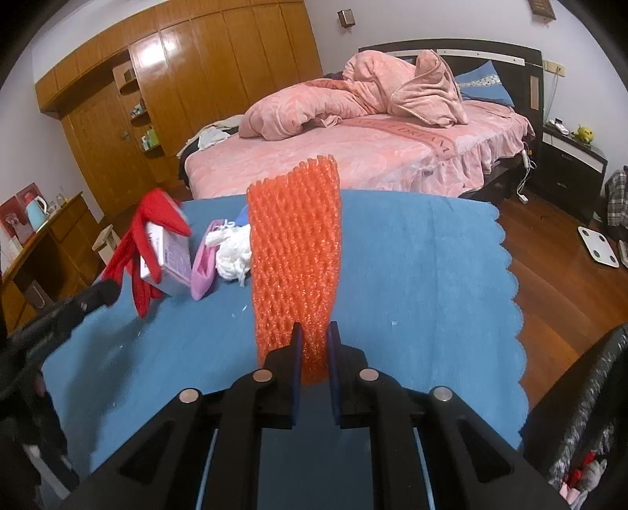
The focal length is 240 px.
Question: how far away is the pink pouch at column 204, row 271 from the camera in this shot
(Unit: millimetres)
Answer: 206

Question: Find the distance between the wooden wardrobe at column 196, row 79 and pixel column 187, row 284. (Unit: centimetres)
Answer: 301.1

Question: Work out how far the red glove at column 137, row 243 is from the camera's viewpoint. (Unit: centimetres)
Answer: 15.3

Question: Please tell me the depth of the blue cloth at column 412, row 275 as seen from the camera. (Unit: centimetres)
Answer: 18.4

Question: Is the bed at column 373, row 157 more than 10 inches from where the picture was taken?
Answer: Yes

